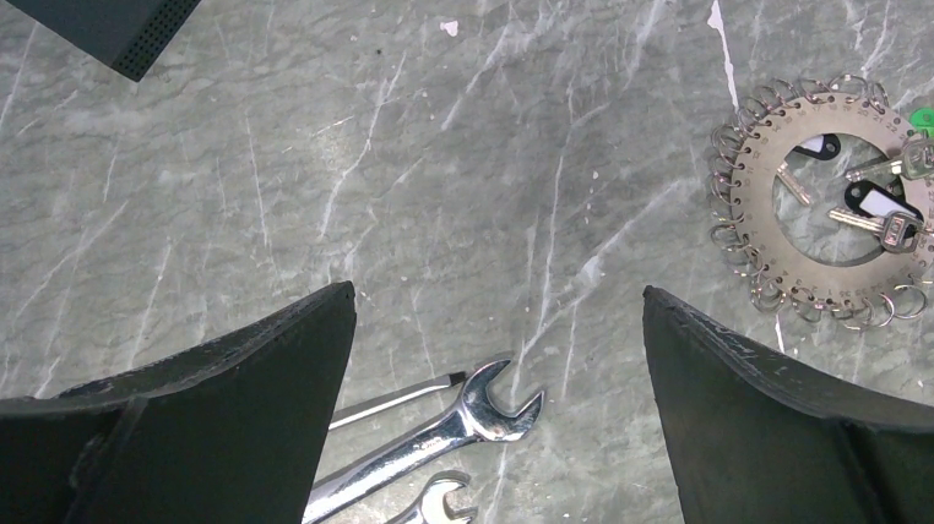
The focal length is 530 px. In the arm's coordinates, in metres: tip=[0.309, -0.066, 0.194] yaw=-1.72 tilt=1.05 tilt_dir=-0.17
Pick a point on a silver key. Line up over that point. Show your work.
Silver key: at (889, 229)
Spot straight below the gripper: (496, 307)
Error right in the picture ≈ 0.247 m
Error up in the picture ≈ 0.052 m
Picture right, in the arm's axes = (cos(yaw), sin(yaw)) = (cos(-1.72), sin(-1.72)) = (-0.149, -0.989)
Picture up, in the arm's axes = (-sin(yaw), cos(yaw)) = (0.989, -0.149)
Move = error right × picture right + error up × picture up = 0.247 × (-0.149, -0.989) + 0.052 × (0.989, -0.149) = (0.015, -0.252) m
Goal = tip + move = (0.309, -0.066) + (0.015, -0.252) = (0.324, -0.318) m
Length of the move = √(0.015² + (-0.252)²) = 0.252 m
Lined up to begin with (within 0.02 m)? 0.252 ≥ 0.02, so no
